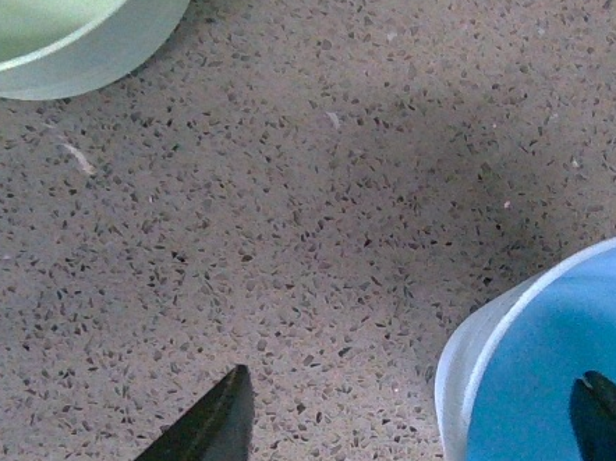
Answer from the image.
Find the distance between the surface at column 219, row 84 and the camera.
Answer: 18.6 cm
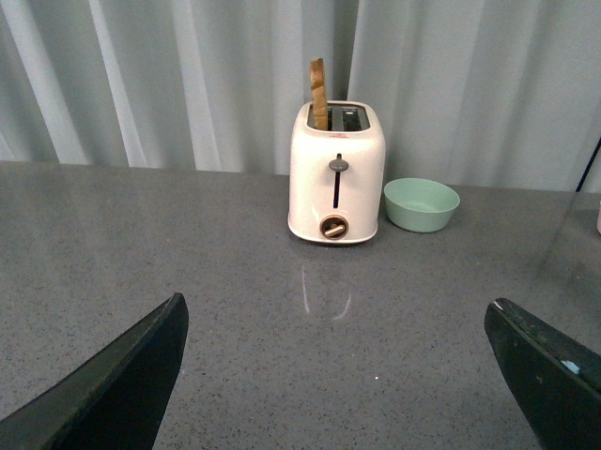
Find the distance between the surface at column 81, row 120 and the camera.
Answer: 75.9 cm
